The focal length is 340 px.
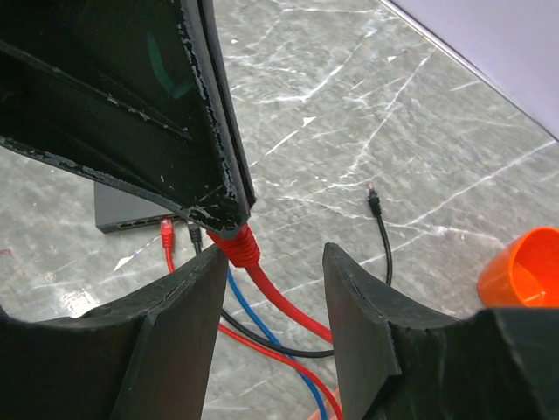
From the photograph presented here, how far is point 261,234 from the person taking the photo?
0.417 metres

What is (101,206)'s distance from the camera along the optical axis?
14.91 inches

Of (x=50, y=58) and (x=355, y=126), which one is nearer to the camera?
(x=50, y=58)

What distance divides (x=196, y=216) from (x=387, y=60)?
54.0 centimetres

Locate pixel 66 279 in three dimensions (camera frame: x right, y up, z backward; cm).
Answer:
(-23.7, -7.7, -36.9)

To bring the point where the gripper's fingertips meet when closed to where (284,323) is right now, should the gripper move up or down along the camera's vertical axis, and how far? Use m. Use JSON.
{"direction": "down", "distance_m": 0.109}

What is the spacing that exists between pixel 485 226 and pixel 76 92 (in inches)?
19.56

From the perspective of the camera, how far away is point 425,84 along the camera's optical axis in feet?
1.793

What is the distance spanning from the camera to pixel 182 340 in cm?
8.7

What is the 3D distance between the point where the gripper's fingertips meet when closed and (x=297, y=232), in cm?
27.5

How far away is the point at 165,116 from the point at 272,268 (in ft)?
1.053

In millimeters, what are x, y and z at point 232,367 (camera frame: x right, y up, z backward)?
(-56, -166, -357)

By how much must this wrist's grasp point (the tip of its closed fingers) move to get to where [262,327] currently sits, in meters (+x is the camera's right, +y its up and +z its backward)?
(-0.020, -0.110, -0.222)

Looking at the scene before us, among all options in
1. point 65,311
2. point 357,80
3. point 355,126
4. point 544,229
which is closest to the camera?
point 65,311

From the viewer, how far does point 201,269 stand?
10.8 cm

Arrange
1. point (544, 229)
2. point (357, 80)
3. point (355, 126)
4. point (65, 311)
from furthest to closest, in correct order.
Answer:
point (357, 80) > point (355, 126) > point (544, 229) > point (65, 311)

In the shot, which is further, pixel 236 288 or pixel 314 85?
pixel 314 85

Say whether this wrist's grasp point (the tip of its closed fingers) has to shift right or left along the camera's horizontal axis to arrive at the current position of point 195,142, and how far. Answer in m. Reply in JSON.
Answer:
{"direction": "left", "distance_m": 0.021}

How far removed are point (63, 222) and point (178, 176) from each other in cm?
36.2

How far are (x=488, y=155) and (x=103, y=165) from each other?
546 millimetres

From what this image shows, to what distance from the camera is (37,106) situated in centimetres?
9.2

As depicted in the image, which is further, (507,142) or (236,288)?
(507,142)

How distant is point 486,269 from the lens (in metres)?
0.421

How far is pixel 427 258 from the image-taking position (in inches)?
17.04

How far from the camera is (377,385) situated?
62mm

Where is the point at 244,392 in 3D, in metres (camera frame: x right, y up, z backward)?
(-0.042, -0.188, -0.350)

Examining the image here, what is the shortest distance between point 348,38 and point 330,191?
283 millimetres
